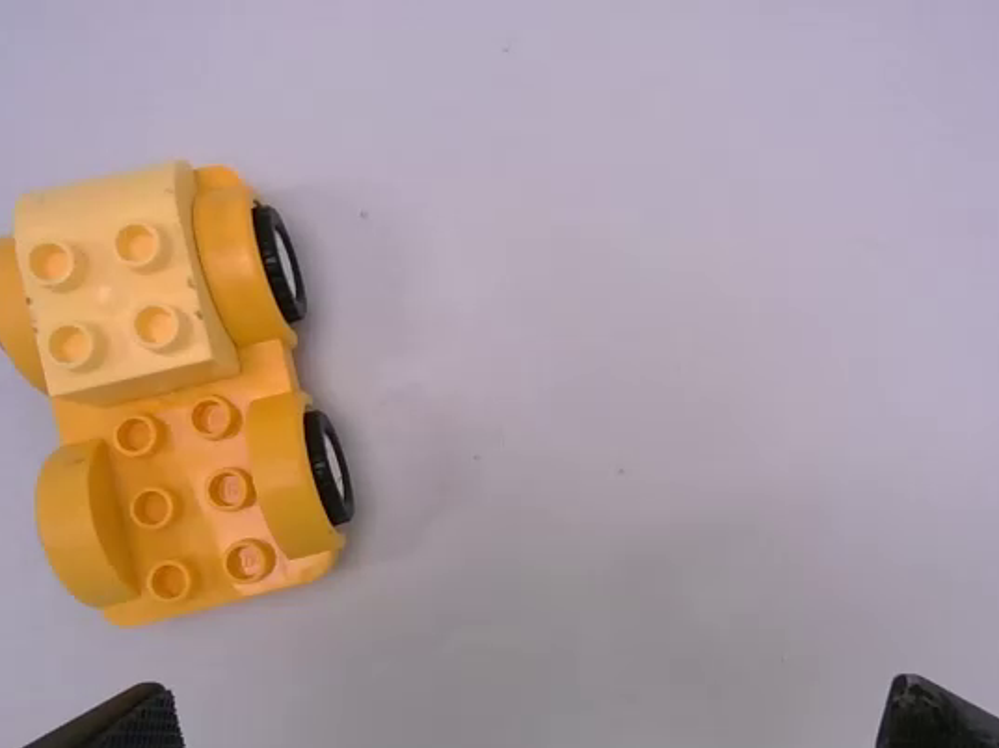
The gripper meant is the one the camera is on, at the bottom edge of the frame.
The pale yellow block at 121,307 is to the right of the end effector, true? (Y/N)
N

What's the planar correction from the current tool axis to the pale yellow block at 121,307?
The gripper should go 7.8 cm to the left and 3.7 cm up.

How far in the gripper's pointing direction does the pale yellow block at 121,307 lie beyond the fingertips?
The pale yellow block at 121,307 is 6.7 cm ahead.

